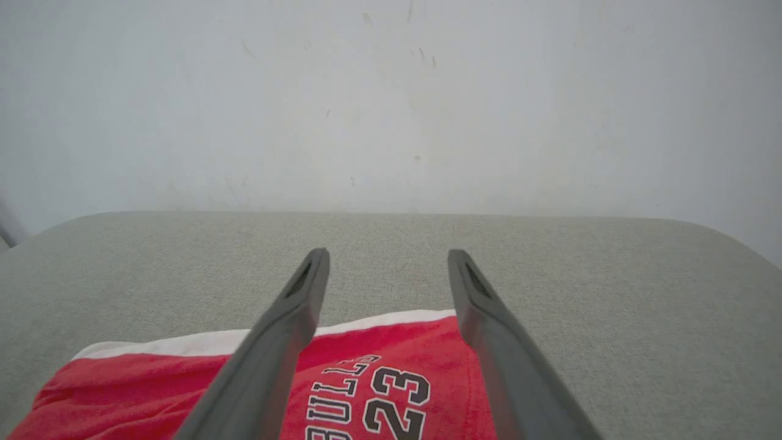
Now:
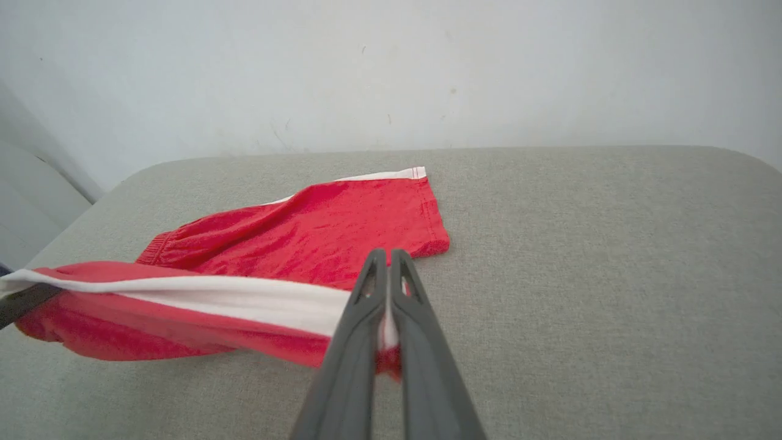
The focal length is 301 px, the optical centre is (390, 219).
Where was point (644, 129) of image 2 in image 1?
[605, 202]
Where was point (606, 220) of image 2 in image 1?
[582, 296]
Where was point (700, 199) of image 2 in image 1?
[677, 273]
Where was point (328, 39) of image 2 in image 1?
[294, 99]
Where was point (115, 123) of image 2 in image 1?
[57, 169]
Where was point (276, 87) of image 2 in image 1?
[236, 142]
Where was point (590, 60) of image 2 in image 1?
[549, 135]
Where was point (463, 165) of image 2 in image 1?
[425, 230]
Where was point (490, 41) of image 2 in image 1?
[453, 112]
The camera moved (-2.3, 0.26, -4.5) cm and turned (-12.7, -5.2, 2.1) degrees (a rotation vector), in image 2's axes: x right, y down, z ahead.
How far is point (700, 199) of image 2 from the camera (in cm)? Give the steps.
In image 1: (677, 273)
Lens distortion: too large to triangulate
Depth ~ 31.0 cm
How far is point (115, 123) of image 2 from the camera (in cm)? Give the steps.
In image 1: (57, 169)
Lens distortion: too large to triangulate
Depth ~ 73.0 cm
